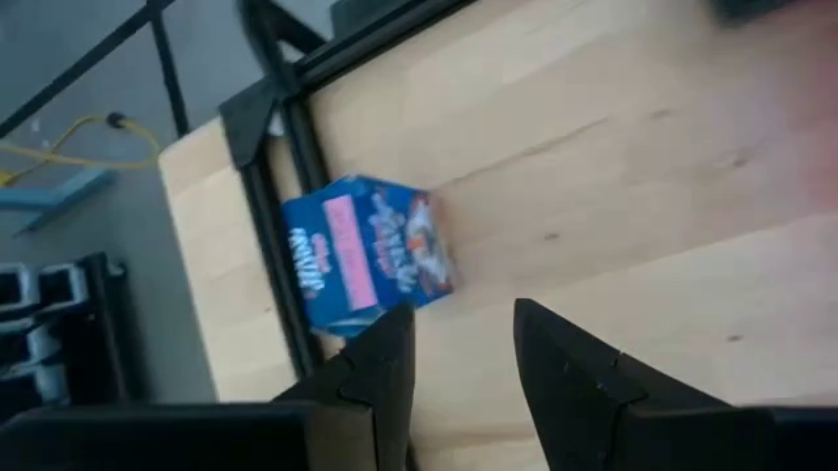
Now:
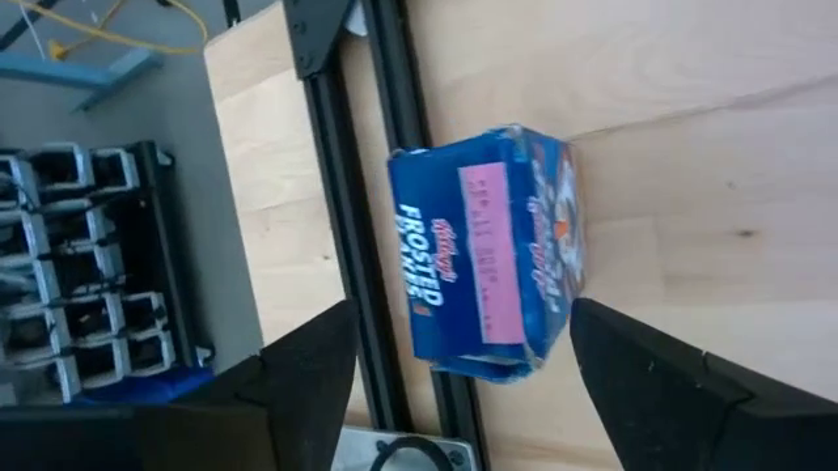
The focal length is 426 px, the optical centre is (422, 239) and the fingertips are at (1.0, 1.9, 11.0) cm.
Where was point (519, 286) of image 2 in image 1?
[370, 269]
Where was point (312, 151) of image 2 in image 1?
[249, 223]
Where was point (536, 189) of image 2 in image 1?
[378, 211]
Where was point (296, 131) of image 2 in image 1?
[237, 213]
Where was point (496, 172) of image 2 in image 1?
[345, 201]
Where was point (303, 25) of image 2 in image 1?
[236, 133]
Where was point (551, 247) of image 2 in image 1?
[402, 252]
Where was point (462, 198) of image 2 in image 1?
[327, 220]
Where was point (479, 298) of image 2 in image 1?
[346, 281]
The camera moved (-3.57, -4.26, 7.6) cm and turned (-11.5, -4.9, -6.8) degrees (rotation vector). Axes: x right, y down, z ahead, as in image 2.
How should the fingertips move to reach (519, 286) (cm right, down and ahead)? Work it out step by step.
Same point in image 1: (370, 269)
Lens distortion: small
Without the rotation = (370, 269) rotated by (11.5, 4.9, 6.8) degrees = (408, 179)
Parallax in x = 408 − 519 = -111 px
Pixels from centre = 408 − 422 = -14 px
Depth = (focal length × move right − pixels from centre × move ahead) / parallax = (426 × (-3.57) − (-14) × 7.6) / (-111) = (-1520.82 − (-106.4)) / (-111) = -1414.42 / (-111) = 12.7 cm
Right of the camera = (x − centre x) × depth / focal length = (519 − 422) × 12.7 / 426 = 2.9 cm
Down from the camera = (y − centre y) × depth / focal length = (286 − 239) × 12.7 / 426 = 1.4 cm
Offset = (right, down, depth) − fingertips = (2.9, 1.4, 12.7) − (1.0, 1.9, 11.0) = (1.9, -0.5, 1.7) cm
Would closing now pinch that exact spot? no
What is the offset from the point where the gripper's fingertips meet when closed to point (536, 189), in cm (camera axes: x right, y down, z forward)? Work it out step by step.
Same point in image 1: (378, 211)
Lens distortion: small
Without the rotation = (378, 211) rotated by (11.5, 4.9, 6.8) degrees = (423, 120)
Parallax in x = 423 − 536 = -113 px
Pixels from centre = 423 − 422 = 1 px
Depth = (focal length × move right − pixels from centre × move ahead) / parallax = (426 × (-3.57) − 1 × 7.6) / (-113) = (-1520.82 − 7.6) / (-113) = -1528.42 / (-113) = 13.5 cm
Right of the camera = (x − centre x) × depth / focal length = (536 − 422) × 13.5 / 426 = 3.6 cm
Down from the camera = (y − centre y) × depth / focal length = (189 − 239) × 13.5 / 426 = -1.6 cm
Offset = (right, down, depth) − fingertips = (3.6, -1.6, 13.5) − (1.0, 1.9, 11.0) = (2.6, -3.5, 2.5) cm
Would closing now pinch that exact spot? no
